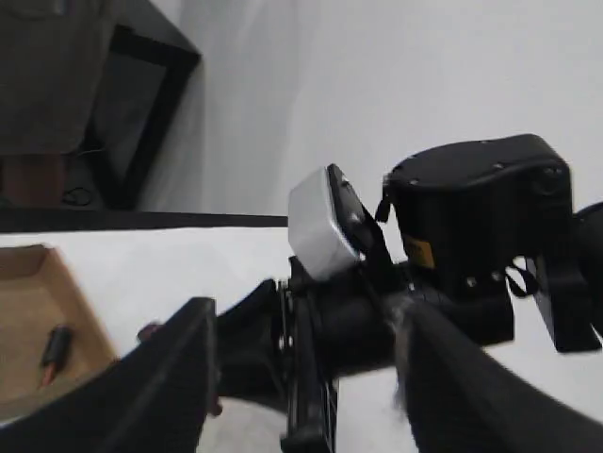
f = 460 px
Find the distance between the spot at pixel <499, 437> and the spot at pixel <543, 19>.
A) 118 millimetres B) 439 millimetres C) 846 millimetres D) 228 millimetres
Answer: C)
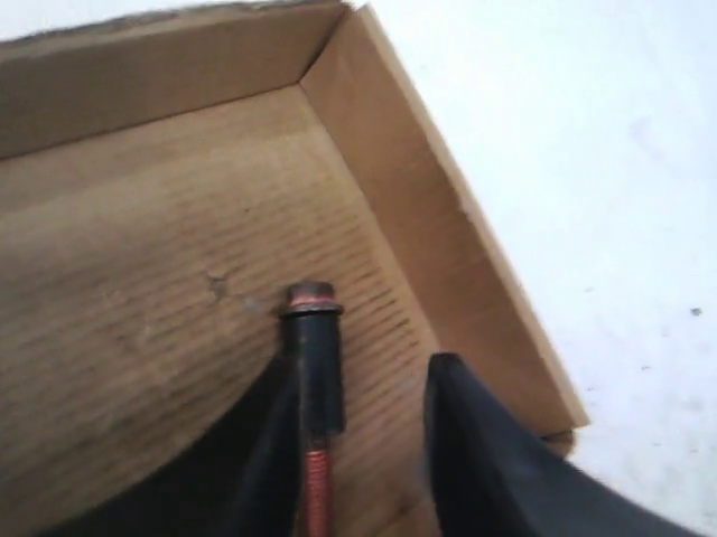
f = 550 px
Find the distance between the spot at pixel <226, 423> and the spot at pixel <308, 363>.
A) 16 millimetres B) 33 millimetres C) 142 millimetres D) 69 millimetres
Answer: D)
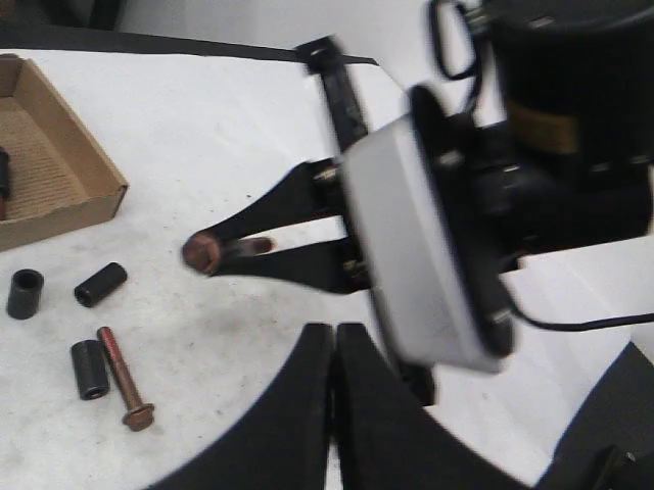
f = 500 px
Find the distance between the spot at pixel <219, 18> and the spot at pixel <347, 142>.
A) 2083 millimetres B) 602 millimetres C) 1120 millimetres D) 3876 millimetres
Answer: C)
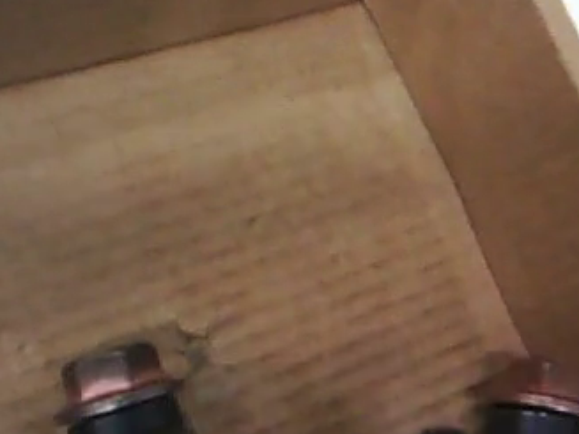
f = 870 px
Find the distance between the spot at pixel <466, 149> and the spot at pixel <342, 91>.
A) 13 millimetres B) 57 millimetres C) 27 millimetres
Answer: C)
